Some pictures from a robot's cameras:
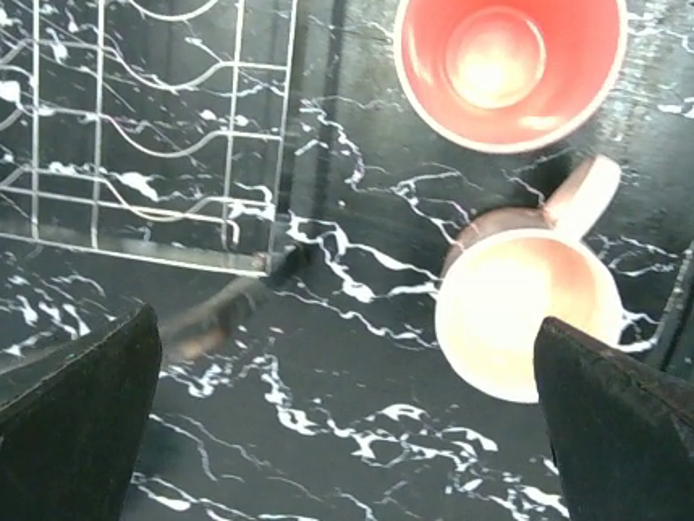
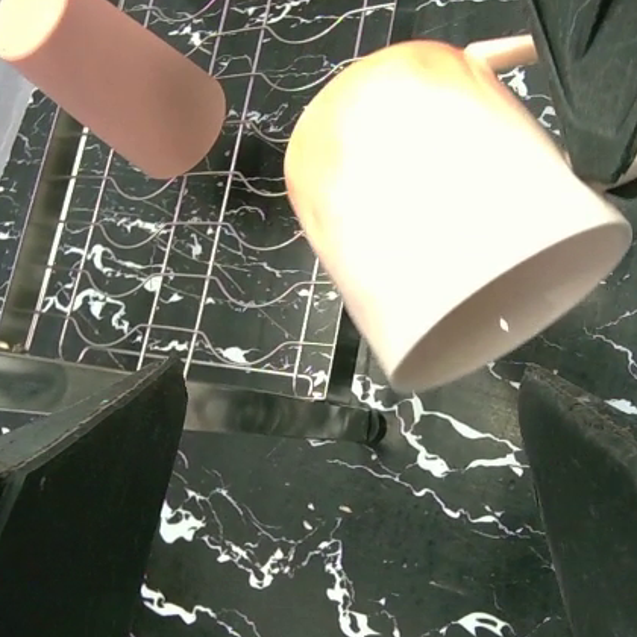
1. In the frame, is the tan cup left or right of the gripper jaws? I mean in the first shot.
Right.
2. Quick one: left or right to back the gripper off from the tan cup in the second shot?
Right.
